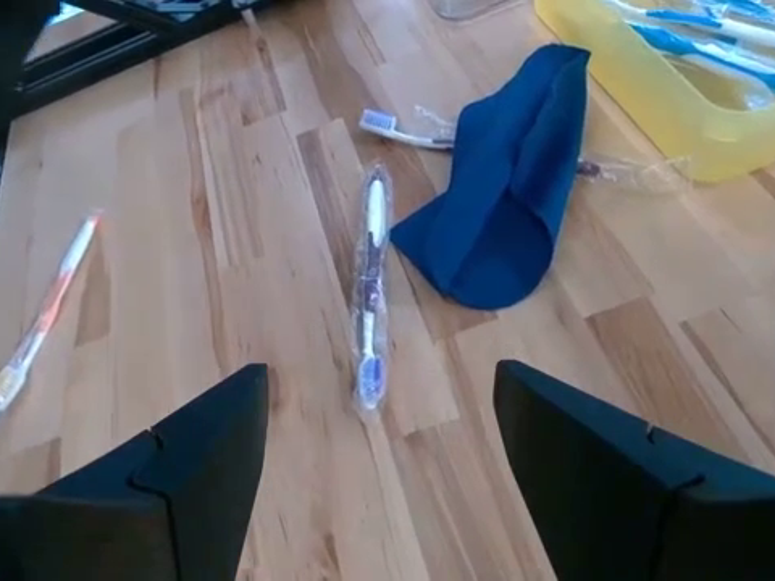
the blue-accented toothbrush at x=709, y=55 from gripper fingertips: 36.9 cm.
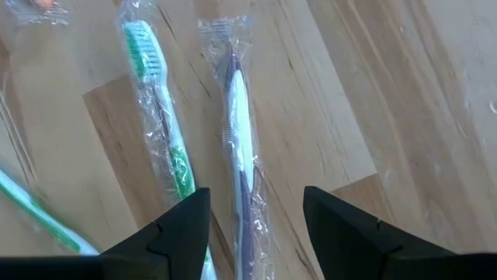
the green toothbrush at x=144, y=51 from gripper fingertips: 9.1 cm.
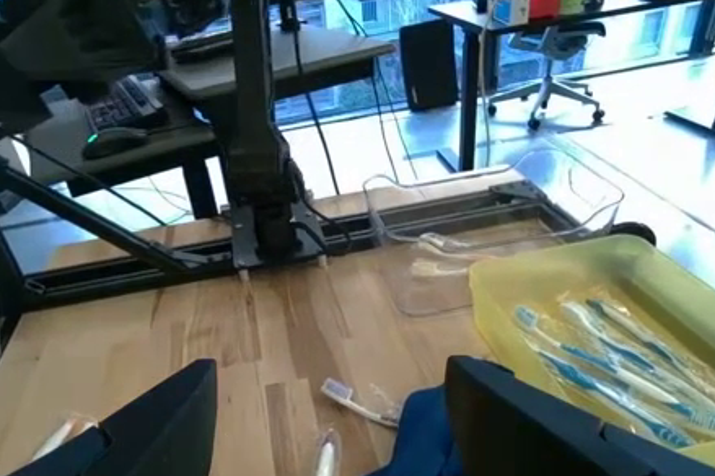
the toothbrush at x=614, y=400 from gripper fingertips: 41.2 cm.
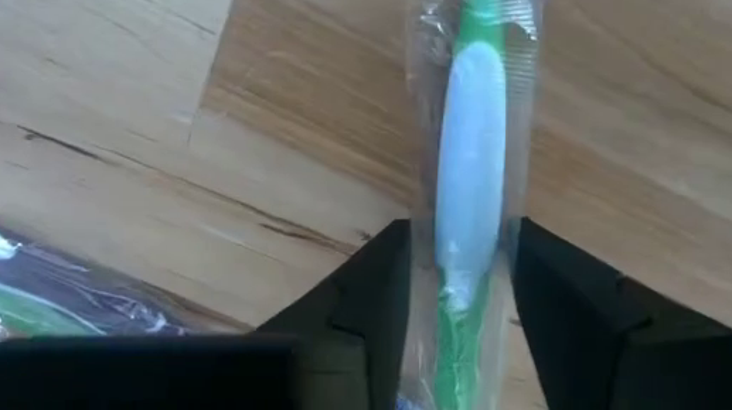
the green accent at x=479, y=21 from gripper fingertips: 5.0 cm.
